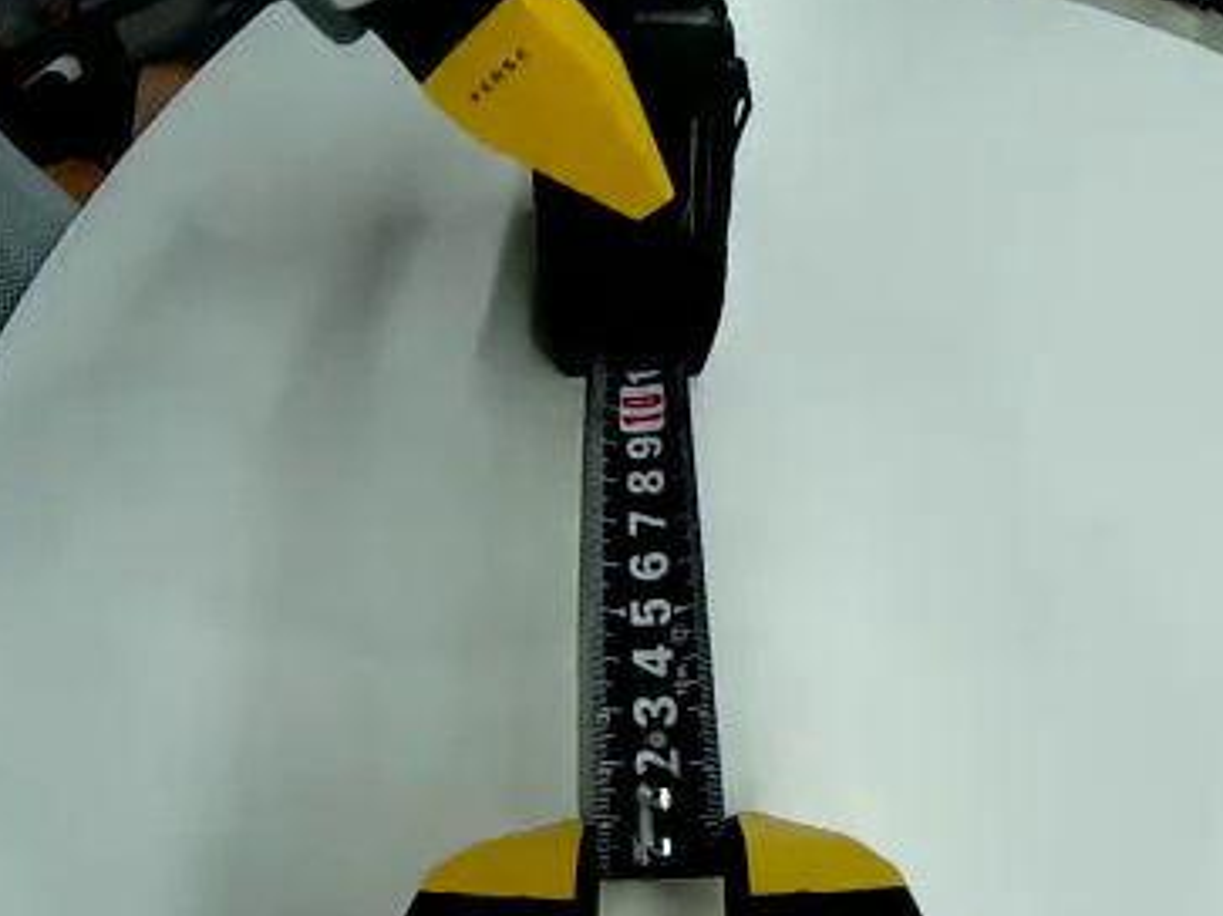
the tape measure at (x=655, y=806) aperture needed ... 2 cm.
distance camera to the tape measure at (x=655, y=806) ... 11 cm.
